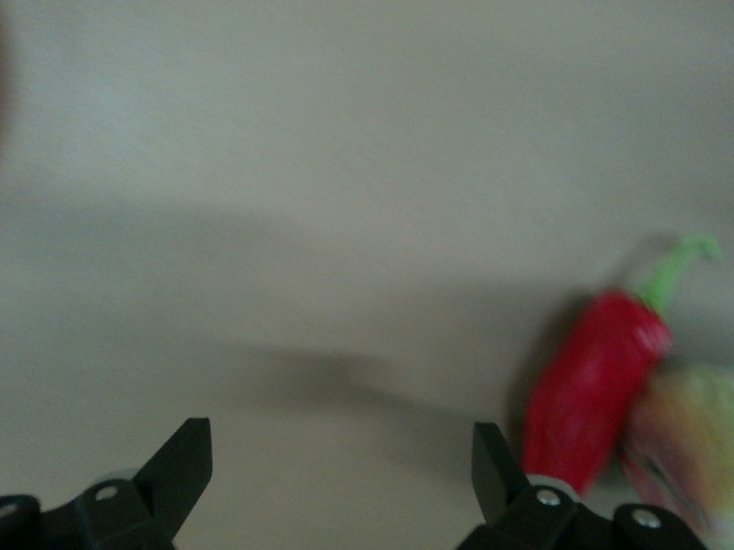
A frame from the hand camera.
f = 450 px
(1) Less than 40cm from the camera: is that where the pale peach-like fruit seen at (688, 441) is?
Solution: Yep
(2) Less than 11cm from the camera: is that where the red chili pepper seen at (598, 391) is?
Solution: Nope
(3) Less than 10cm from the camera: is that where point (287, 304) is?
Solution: Nope
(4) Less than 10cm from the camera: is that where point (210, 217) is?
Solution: Nope
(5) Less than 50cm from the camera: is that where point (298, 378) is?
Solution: Yep
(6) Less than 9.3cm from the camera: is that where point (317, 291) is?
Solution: Nope
